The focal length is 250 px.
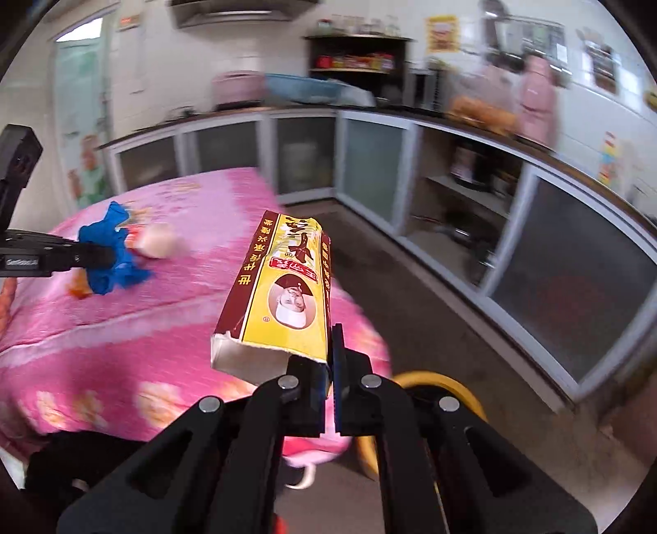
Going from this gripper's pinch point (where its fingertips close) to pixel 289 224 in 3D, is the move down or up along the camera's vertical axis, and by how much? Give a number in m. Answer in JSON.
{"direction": "up", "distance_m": 0.065}

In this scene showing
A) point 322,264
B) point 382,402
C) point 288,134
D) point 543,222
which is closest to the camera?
point 382,402

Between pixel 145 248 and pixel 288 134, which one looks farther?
pixel 288 134

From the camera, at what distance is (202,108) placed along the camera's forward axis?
4.521ft

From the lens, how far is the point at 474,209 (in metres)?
1.312

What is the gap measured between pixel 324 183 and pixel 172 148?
1.002 metres

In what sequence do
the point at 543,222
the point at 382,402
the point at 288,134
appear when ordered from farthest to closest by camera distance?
1. the point at 288,134
2. the point at 543,222
3. the point at 382,402

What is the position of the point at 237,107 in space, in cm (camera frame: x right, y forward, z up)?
(-52.4, 117.8, 91.9)

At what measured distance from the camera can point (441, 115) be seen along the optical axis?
0.858 metres

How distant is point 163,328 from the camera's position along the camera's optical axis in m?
0.239

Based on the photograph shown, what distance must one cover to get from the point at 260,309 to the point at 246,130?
1391 millimetres

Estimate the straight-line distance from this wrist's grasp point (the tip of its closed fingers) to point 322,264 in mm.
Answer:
43

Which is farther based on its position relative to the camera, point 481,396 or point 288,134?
point 288,134

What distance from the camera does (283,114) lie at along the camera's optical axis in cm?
122.2

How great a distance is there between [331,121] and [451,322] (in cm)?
131.7

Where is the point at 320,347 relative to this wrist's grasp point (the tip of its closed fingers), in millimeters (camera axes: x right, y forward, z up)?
(-5, -29, 4)

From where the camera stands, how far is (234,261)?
36.0 centimetres

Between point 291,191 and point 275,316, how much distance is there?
1572 millimetres

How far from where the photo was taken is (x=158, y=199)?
0.569m

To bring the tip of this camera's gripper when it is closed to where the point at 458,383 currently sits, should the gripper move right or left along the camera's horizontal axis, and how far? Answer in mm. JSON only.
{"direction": "right", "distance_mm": 292}

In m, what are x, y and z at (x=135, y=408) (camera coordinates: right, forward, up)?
(-0.183, 0.157, -0.134)

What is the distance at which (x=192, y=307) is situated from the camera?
0.275 m

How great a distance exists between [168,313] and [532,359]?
1.039 meters

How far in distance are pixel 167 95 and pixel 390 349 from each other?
2055 mm

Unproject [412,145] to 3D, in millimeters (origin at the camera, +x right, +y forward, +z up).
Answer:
(359, 948, 521)

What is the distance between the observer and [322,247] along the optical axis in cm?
16.2

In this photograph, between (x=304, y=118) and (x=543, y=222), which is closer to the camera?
(x=543, y=222)
